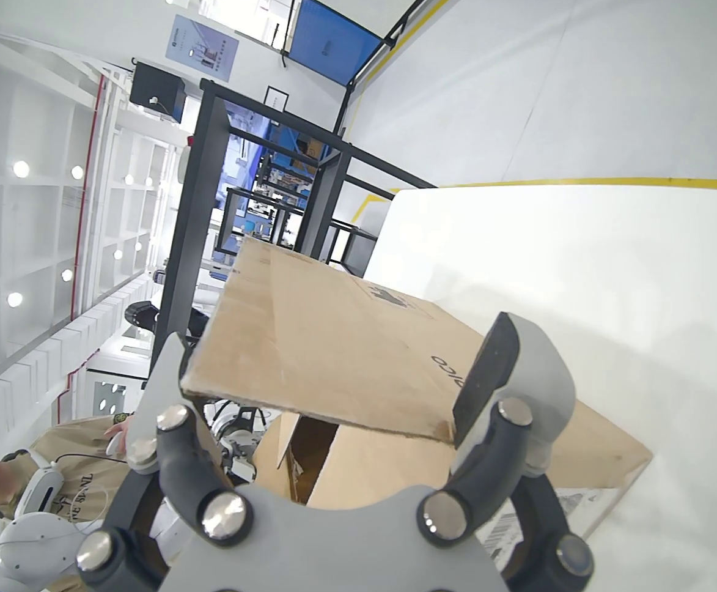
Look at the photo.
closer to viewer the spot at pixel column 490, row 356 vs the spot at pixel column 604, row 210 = the spot at pixel column 490, row 356
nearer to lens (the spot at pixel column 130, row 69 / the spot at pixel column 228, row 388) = the spot at pixel column 228, row 388
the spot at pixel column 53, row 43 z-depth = 2474 mm
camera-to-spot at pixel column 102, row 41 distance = 2591 mm
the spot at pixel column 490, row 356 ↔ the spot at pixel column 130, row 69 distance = 4247 mm
